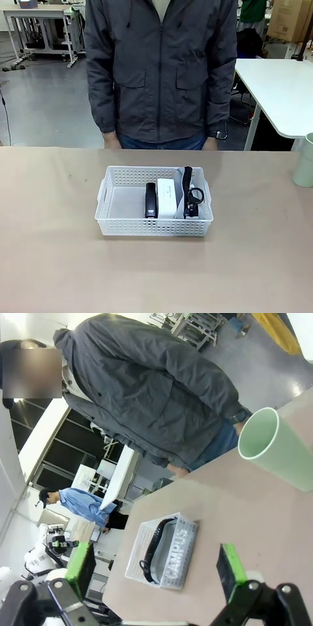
Question: I want to know how far point (39, 432) is from the camera. Report lengths in inches. Digits only.
Answer: 193.7

Question: Point (152, 443) or the cup at (278, 450), which one's closer?
Answer: cup at (278, 450)

Question: i need the depth for point (158, 443)
Report lengths in inches. Digits only.
Answer: 33.2

Question: How far back from the lens is point (65, 439)? Report lengths in inches. Digits only.
Answer: 202.4

